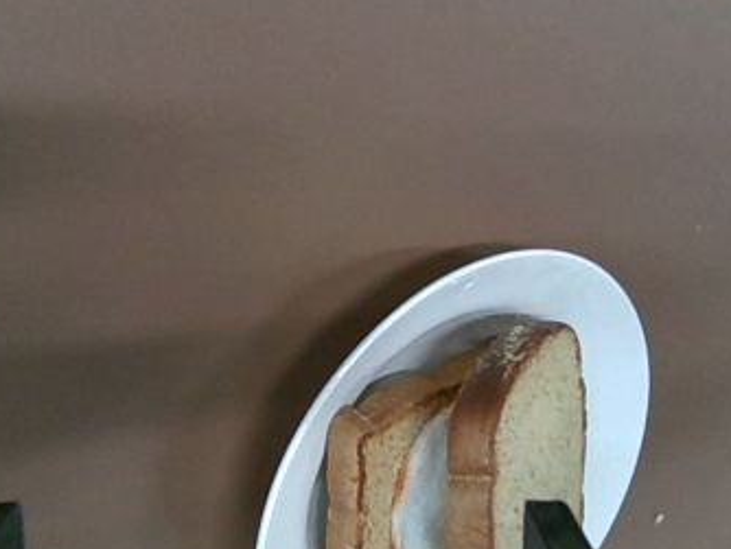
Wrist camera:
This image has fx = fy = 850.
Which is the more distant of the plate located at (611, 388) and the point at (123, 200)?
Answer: The plate located at (611, 388)
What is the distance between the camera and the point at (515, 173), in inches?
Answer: Around 14.9 in
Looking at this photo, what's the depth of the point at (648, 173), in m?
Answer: Around 0.435 m
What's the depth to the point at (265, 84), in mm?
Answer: Around 292 mm
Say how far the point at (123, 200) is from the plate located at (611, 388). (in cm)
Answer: Around 26.5 cm
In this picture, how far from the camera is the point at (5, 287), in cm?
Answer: Around 26.3 cm
